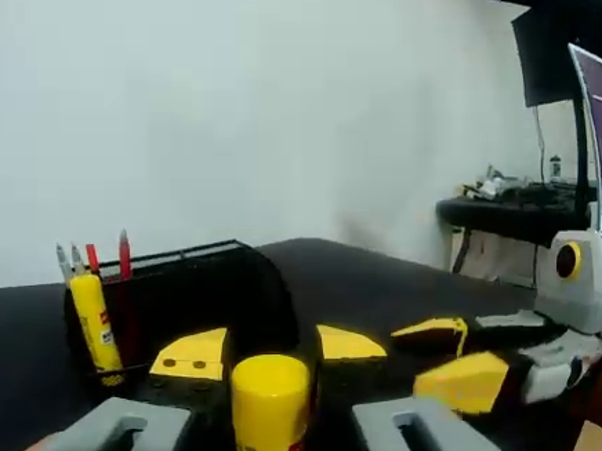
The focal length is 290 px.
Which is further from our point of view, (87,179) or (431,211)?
(431,211)

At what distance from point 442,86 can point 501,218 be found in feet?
1.953

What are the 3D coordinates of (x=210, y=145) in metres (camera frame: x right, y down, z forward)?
(-0.195, -0.173, 0.596)

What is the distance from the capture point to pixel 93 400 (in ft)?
0.599

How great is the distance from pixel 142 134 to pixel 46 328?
1.355ft

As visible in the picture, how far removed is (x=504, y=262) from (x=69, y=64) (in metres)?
2.512

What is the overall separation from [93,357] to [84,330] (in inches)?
1.23

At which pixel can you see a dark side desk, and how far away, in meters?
[500,207], 0.928 meters

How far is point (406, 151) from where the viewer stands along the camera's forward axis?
0.962 m

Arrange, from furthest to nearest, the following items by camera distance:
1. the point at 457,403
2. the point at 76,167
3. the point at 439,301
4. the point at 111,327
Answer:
the point at 76,167 > the point at 439,301 > the point at 111,327 > the point at 457,403

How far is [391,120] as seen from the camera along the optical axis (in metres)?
0.897

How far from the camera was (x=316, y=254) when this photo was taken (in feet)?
2.049

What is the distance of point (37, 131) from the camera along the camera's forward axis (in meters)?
0.370

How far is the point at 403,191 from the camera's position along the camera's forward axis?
985mm

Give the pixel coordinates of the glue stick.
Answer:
(268,432)

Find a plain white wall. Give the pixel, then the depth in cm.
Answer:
[203, 48], 53.8 cm

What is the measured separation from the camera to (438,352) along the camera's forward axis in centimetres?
16.5

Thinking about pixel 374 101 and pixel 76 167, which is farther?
pixel 374 101

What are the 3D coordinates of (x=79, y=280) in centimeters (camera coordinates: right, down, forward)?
(-18.9, 5.3, 19.7)

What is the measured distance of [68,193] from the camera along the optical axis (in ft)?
1.424
